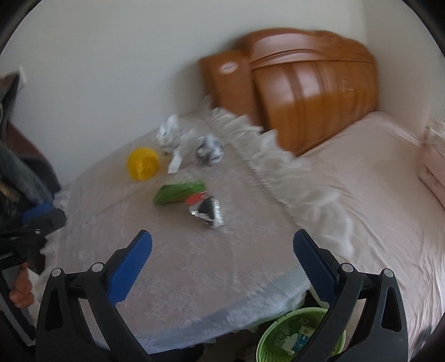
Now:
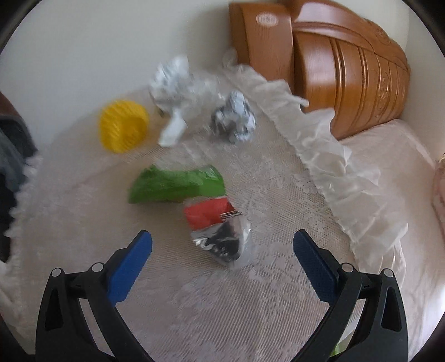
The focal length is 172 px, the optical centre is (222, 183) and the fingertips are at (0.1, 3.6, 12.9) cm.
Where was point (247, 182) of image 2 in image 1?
[219, 185]
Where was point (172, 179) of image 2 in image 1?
[178, 187]
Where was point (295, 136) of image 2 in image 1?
[249, 154]
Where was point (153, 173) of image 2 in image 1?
[167, 186]
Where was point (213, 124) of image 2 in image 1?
[197, 157]
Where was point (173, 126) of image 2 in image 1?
[175, 161]
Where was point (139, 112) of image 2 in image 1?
[152, 154]
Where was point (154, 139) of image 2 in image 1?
[164, 170]
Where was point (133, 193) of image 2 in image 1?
[156, 199]
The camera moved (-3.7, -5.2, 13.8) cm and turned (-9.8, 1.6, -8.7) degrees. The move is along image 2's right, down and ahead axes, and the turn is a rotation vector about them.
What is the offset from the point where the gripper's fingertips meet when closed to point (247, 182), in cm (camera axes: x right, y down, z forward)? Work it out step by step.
Match in image 1: (219, 185)
Lens distortion: small
Without the rotation = (219, 185) rotated by (9.8, -1.6, 8.7) degrees = (216, 155)
Parallax in x = 216 − 247 = -31 px
Pixels from centre = 216 − 222 = -6 px
Depth = (focal length × move right − pixels from centre × move ahead) ÷ parallax = (172 × (-3.7) − (-6) × 13.8) ÷ (-31) = (-636.4 − (-82.8)) ÷ (-31) = -553.6 ÷ (-31) = 17.9 cm
Right of the camera = (x − centre x) × depth ÷ focal length = (247 − 222) × 17.9 ÷ 172 = 2.6 cm
Down from the camera = (y − centre y) × depth ÷ focal length = (182 − 183) × 17.9 ÷ 172 = -0.1 cm
Offset = (right, down, depth) − fingertips = (2.6, -0.1, 17.9) − (0.1, 3.6, 12.9) = (2.5, -3.7, 5.0) cm
If I closed now, would that point be between the fingertips? no
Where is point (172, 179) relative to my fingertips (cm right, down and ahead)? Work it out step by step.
Match in image 1: (178, 187)
Lens distortion: small
Without the rotation = (178, 187) rotated by (9.8, -1.6, 8.7) degrees = (174, 150)
Parallax in y = 150 − 179 = -29 px
Pixels from centre = 150 − 183 = -33 px
Depth = (focal length × move down − pixels from centre × move ahead) ÷ parallax = (172 × (-5.2) − (-33) × 13.8) ÷ (-29) = (-894.4 − (-455.4)) ÷ (-29) = -439 ÷ (-29) = 15.1 cm
Right of the camera ≈ -4.6 cm
Down from the camera ≈ -0.4 cm
Offset = (right, down, depth) − fingertips = (-4.6, -0.4, 15.1) − (0.1, 3.6, 12.9) = (-4.7, -4.0, 2.2) cm
If I closed now, would that point be between the fingertips? no
